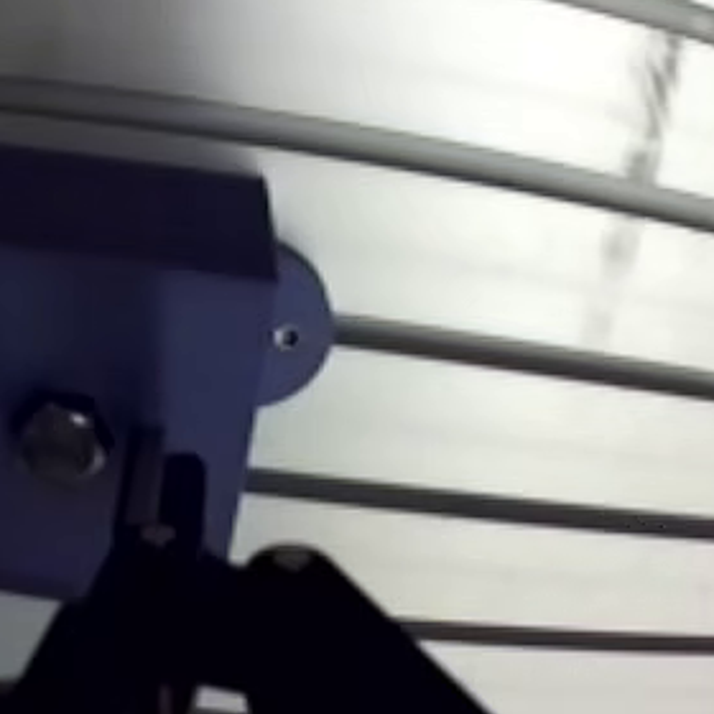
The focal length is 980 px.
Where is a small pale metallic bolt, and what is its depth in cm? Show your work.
Location: (62, 432)
Edge pixels: (41, 398), (83, 482)
Size in pixels = sqrt((83 - 41)^2 + (482 - 398)^2) = 94 px
Real size ≈ 1.8 cm
Depth = focal length * real size / size in pixels = 980 * 1.8 / 94 = 18.8 cm
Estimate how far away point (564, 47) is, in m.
0.221
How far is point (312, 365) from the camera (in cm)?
24.3
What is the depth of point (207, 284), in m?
0.174
